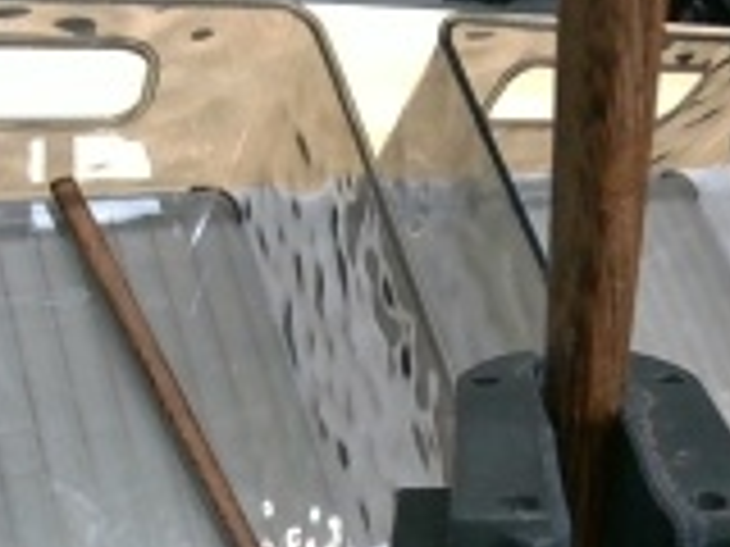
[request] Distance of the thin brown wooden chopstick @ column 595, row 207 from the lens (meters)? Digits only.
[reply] 0.085
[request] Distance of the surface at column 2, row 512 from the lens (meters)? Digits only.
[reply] 0.241
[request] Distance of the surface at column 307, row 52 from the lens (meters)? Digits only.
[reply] 0.256
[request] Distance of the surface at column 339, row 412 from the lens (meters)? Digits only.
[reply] 0.260
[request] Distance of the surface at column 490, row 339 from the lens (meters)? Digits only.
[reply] 0.262
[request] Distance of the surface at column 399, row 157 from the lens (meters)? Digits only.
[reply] 0.300
